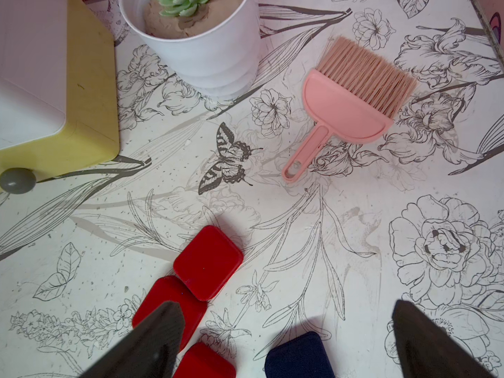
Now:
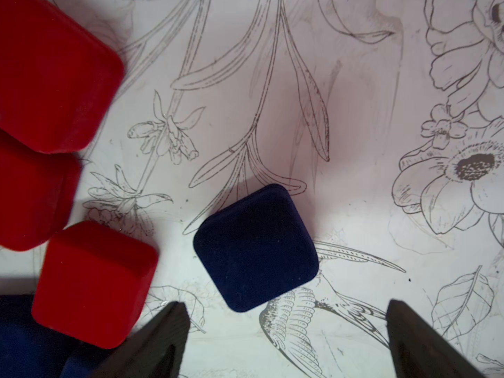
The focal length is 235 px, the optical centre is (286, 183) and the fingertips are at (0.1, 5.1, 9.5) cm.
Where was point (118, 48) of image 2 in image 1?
[241, 248]
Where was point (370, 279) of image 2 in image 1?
out of view
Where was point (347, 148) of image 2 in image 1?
[355, 313]
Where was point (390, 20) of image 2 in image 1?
[373, 247]
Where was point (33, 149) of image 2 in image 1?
[196, 298]
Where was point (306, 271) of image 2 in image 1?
out of view
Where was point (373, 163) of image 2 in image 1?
[371, 324]
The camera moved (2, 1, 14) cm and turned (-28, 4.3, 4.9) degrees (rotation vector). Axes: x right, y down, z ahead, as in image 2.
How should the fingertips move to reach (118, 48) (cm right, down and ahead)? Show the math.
In image 1: (241, 248)
Lens distortion: small
With the camera's turn undone = (241, 248) rotated by (28, -4.3, -4.9) degrees = (224, 135)
Disparity in x = 224 - 118 = 106 px
Pixels from centre = 224 - 286 = -62 px
Depth = (focal length × move right - pixels from centre × move ahead) / disparity = (235 × 2 - (-62) × 14) / 106 = (470 - (-868)) / 106 = 1338 / 106 = 12.6 cm
Right of the camera ≈ -9.1 cm
Down from the camera ≈ -6.7 cm
Offset = (right, down, depth) - fingertips = (-9.1, -6.7, 12.6) - (0.1, 5.1, 9.5) = (-9.2, -11.8, 3.1) cm
Between the fingers? no
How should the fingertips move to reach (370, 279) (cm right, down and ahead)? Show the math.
In image 1: out of view, so can't triangulate
Depth ≈ 15.9 cm
Right of the camera ≈ 5.7 cm
Down from the camera ≈ 6.1 cm
Offset = (right, down, depth) - fingertips = (5.7, 6.1, 15.9) - (0.1, 5.1, 9.5) = (5.6, 1.0, 6.4) cm
Between the fingers? no
